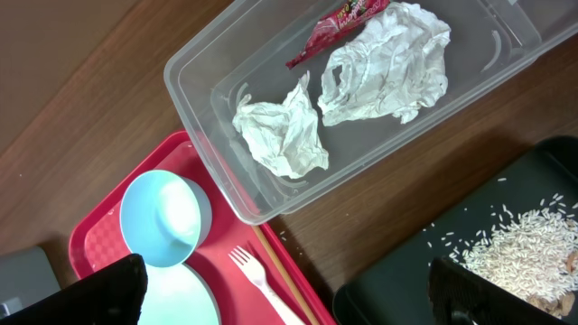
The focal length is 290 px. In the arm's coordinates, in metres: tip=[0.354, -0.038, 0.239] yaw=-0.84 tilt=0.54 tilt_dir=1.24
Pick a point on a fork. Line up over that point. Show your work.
Fork: at (247, 263)
Going straight down, the gripper lands at: (347, 201)
Error right in the picture: about -0.119 m
Error up in the picture: about -0.079 m
Picture right, in the arm's axes = (cos(yaw), sin(yaw)) = (cos(-0.84), sin(-0.84)) = (0.667, -0.745)
Picture up, in the arm's axes = (-sin(yaw), cos(yaw)) = (0.745, 0.667)
Move = error right * picture right + error up * picture up = -0.119 * (0.667, -0.745) + (-0.079) * (0.745, 0.667) = (-0.138, 0.036) m
Target = tip + move = (0.354, -0.038) + (-0.138, 0.036) = (0.216, -0.002) m
Distance to move = sqrt((-0.138)^2 + 0.036^2) = 0.143 m
Lined up before moving (within 0.02 m)? 0.143 >= 0.02, so no
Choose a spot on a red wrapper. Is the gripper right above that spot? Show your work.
Red wrapper: at (331, 23)
Going straight down, the gripper lands at: (347, 201)
Error right in the picture: about -0.015 m
Error up in the picture: about 0.196 m
Picture right, in the arm's axes = (cos(yaw), sin(yaw)) = (cos(-0.84), sin(-0.84)) = (0.667, -0.745)
Picture up, in the arm's axes = (-sin(yaw), cos(yaw)) = (0.745, 0.667)
Move = error right * picture right + error up * picture up = -0.015 * (0.667, -0.745) + 0.196 * (0.745, 0.667) = (0.136, 0.142) m
Target = tip + move = (0.354, -0.038) + (0.136, 0.142) = (0.490, 0.104) m
Distance to move = sqrt(0.136^2 + 0.142^2) = 0.197 m
Lined up (within 0.02 m)? 0.197 >= 0.02, so no
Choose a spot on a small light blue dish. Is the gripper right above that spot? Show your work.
Small light blue dish: at (165, 206)
Going straight down, the gripper lands at: (347, 201)
Error right in the picture: about -0.243 m
Error up in the picture: about -0.015 m
Picture right, in the arm's axes = (cos(yaw), sin(yaw)) = (cos(-0.84), sin(-0.84)) = (0.667, -0.745)
Picture up, in the arm's axes = (-sin(yaw), cos(yaw)) = (0.745, 0.667)
Move = error right * picture right + error up * picture up = -0.243 * (0.667, -0.745) + (-0.015) * (0.745, 0.667) = (-0.173, 0.171) m
Target = tip + move = (0.354, -0.038) + (-0.173, 0.171) = (0.181, 0.133) m
Distance to move = sqrt((-0.173)^2 + 0.171^2) = 0.243 m
Lined up (within 0.02 m)? 0.243 >= 0.02, so no
